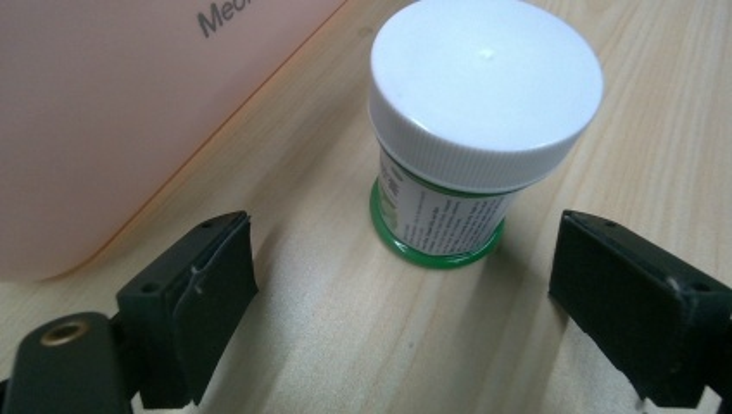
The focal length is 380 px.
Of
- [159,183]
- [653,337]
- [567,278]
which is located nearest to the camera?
[653,337]

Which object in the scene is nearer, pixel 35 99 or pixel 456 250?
pixel 35 99

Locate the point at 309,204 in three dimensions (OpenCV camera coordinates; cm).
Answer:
(-1.7, -0.1, 11.4)

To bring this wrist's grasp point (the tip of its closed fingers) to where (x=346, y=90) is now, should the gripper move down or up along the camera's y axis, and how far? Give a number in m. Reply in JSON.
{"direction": "up", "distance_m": 0.050}

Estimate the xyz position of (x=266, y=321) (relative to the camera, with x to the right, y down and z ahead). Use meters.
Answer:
(-0.026, 0.030, 0.097)

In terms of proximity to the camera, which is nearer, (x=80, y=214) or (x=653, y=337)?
(x=653, y=337)

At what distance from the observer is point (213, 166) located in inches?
4.71

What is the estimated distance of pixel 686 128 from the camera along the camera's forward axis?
0.425 ft

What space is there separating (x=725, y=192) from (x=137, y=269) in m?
0.18

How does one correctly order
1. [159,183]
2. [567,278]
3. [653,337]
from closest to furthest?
1. [653,337]
2. [567,278]
3. [159,183]

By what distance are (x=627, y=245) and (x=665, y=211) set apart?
6.3 centimetres

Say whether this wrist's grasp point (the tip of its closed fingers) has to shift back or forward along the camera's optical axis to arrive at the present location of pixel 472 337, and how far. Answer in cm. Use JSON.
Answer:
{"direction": "back", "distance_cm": 1.7}

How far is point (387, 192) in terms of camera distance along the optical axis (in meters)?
0.09

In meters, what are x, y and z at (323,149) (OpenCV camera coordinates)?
(-0.014, -0.019, 0.124)

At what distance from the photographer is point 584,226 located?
0.08 m

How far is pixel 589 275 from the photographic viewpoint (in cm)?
7.6

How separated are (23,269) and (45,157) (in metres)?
0.03

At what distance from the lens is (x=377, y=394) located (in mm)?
90

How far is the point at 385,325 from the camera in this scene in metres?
0.10

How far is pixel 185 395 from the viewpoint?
6.2 cm

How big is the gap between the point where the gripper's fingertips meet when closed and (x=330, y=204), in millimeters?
22

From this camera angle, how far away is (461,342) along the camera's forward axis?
0.313 feet

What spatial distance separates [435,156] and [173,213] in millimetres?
86

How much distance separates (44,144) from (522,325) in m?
0.12

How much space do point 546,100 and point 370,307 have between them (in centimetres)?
6.5

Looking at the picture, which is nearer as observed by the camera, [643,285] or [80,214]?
[643,285]

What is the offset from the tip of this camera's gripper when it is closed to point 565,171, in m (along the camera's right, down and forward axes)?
(0.055, -0.019, 0.007)
